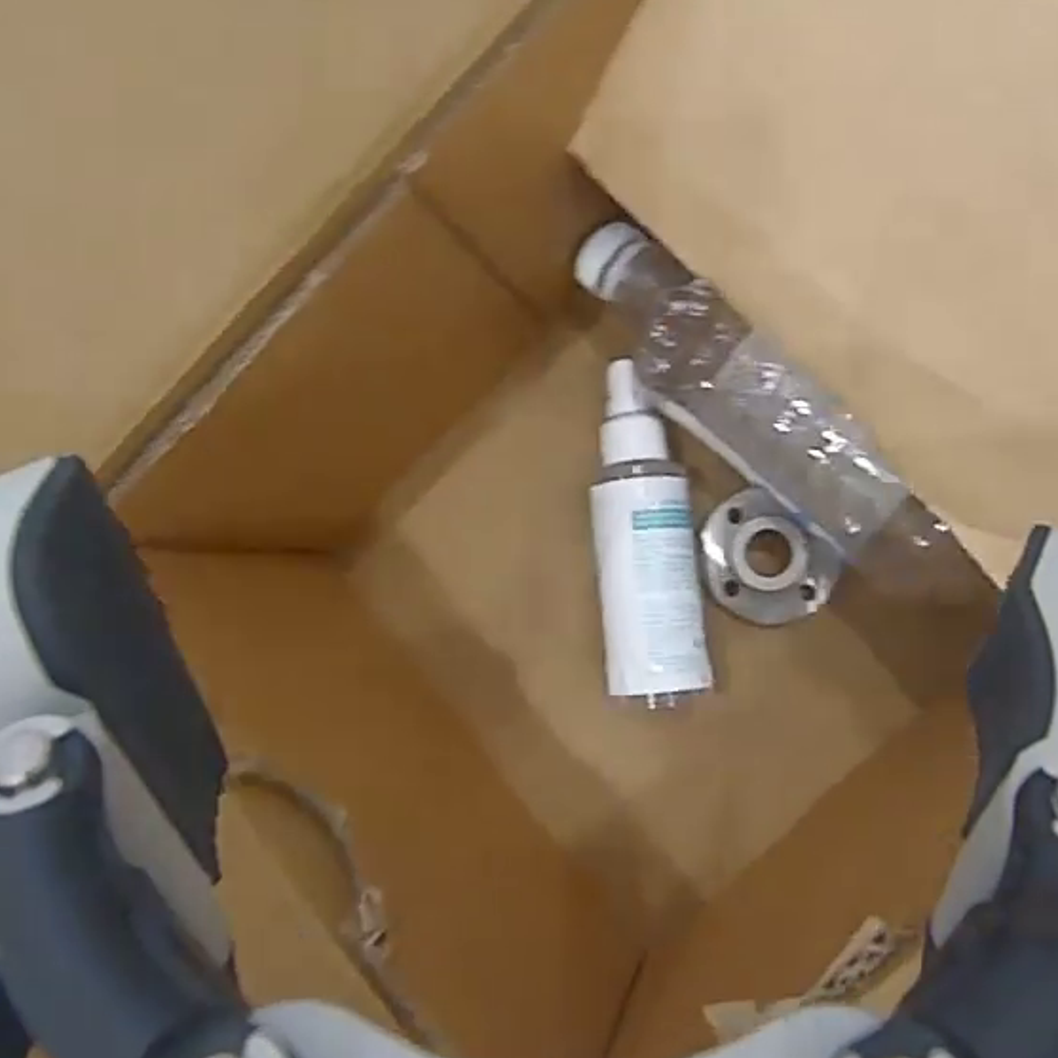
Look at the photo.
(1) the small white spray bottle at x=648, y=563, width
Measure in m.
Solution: Somewhere near 0.040 m.
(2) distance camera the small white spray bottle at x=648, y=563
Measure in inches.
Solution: About 13.7 in from the camera.
